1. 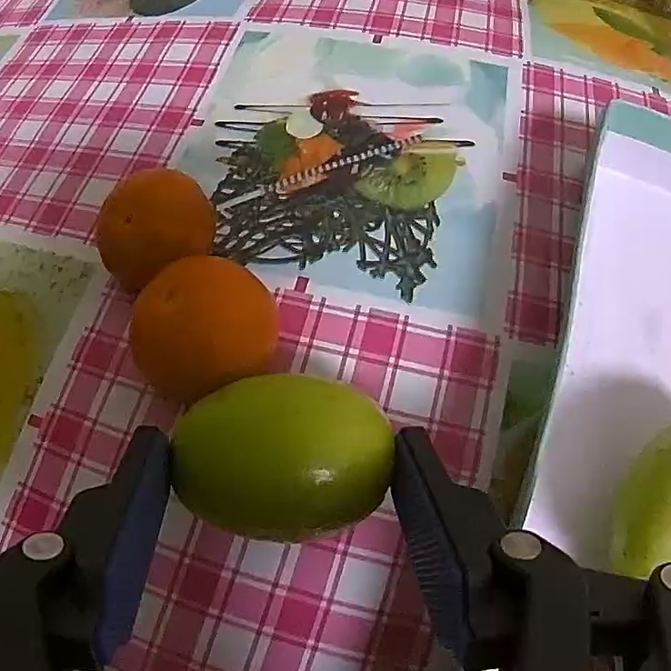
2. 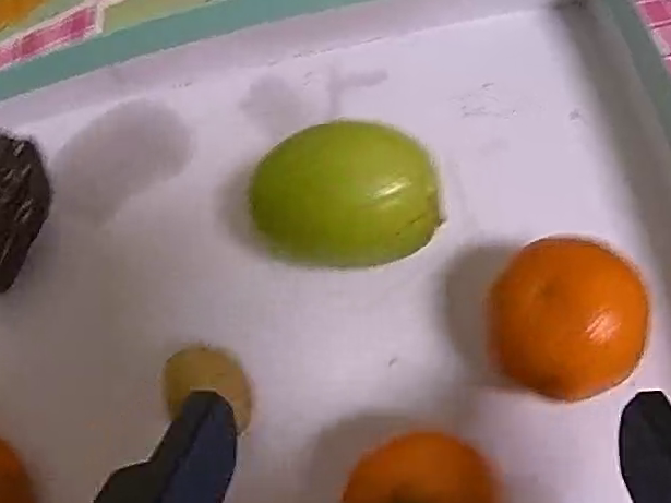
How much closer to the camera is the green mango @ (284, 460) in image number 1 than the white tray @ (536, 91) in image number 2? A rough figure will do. 11 centimeters
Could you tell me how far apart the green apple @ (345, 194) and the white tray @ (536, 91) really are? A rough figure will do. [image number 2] 8 centimeters
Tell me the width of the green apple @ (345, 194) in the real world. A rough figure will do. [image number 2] 5 centimeters
